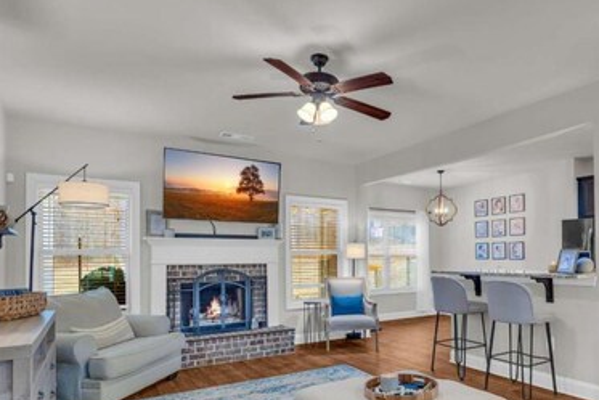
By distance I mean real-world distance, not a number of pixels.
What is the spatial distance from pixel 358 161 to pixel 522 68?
11.4 ft

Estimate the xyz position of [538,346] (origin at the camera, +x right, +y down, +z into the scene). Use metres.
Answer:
(2.24, 1.36, 3.55)

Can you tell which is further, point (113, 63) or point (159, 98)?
point (159, 98)

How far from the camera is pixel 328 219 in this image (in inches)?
256

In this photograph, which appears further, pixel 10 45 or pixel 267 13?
pixel 10 45

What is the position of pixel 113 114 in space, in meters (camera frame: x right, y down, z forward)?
(-1.81, -0.82, 4.84)

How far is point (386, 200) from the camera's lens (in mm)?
7660

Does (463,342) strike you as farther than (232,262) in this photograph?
No

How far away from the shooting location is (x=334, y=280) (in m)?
5.78

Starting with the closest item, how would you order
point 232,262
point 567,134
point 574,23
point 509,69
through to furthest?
point 574,23 < point 509,69 < point 567,134 < point 232,262

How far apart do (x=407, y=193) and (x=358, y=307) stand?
118 inches

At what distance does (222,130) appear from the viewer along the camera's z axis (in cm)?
524

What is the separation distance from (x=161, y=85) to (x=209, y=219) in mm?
2017

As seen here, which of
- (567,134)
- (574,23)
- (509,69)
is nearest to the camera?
(574,23)

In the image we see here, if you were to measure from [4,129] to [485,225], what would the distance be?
21.9ft

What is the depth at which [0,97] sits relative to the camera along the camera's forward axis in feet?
14.6

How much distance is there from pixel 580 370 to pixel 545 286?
77 cm

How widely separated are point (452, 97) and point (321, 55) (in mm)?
1383

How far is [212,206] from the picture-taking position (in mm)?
5622

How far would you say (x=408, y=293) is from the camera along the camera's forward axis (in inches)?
305

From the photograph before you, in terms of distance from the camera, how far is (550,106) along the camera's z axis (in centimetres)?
361

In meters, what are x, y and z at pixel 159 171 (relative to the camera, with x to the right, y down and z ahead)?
(-1.60, -0.31, 5.53)

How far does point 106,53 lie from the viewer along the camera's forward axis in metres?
3.46
